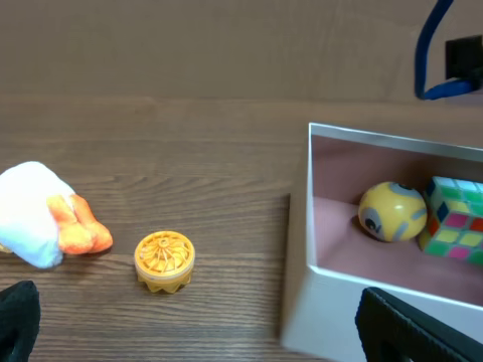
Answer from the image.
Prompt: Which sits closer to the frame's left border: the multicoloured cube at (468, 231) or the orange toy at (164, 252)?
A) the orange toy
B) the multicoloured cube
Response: A

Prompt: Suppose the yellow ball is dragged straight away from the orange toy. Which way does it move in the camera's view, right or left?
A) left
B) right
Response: B

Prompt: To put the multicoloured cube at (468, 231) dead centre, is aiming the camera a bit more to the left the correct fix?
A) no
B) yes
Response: A

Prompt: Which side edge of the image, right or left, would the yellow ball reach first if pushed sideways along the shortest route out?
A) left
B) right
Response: B

